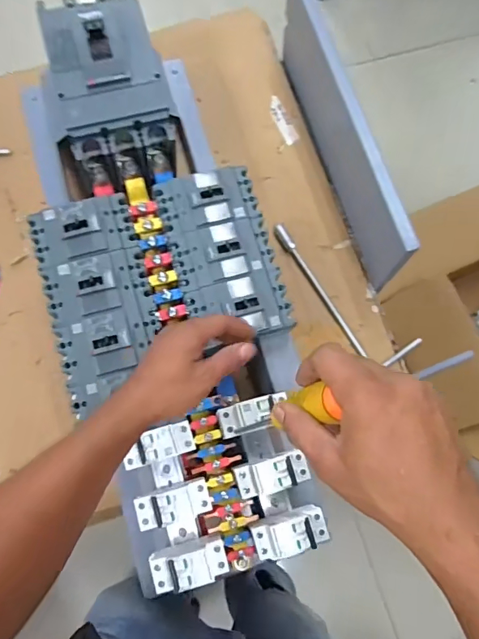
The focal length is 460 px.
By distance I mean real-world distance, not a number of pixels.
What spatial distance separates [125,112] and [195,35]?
36.4 centimetres

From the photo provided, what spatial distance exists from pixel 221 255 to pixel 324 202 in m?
0.300

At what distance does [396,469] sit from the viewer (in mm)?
257

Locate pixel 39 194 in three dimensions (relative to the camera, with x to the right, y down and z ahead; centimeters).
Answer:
(-33.3, -20.3, 76.3)

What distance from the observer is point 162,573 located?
0.483 meters

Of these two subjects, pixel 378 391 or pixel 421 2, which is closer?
pixel 378 391

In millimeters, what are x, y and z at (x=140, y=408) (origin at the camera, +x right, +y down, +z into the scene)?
(-87, 79, 390)

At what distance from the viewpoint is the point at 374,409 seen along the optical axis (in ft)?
0.864

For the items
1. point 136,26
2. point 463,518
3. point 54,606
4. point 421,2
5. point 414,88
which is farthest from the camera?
point 421,2

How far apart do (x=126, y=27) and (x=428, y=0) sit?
2189 mm

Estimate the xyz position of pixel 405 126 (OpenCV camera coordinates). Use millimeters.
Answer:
(621, -715, 1865)

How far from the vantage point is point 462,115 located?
75.80 inches

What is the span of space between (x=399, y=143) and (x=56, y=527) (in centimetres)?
192.0

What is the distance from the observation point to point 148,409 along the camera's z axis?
0.393 metres

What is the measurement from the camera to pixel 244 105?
2.796 feet

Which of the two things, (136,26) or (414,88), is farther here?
(414,88)

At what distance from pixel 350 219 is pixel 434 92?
1.324 m

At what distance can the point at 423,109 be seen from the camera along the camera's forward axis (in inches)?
72.35

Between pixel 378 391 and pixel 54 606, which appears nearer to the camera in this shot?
pixel 378 391

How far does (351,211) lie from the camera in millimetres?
785

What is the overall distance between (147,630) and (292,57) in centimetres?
91.5

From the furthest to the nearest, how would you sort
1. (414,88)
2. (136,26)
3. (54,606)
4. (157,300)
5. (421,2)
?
(421,2)
(414,88)
(54,606)
(136,26)
(157,300)

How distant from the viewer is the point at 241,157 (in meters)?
0.826
